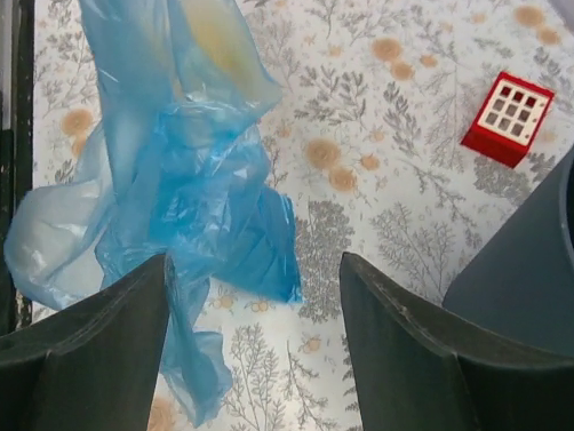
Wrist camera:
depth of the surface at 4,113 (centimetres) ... 55
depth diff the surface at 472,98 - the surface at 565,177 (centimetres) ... 32
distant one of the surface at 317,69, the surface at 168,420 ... surface at 317,69
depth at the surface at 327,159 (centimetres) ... 52
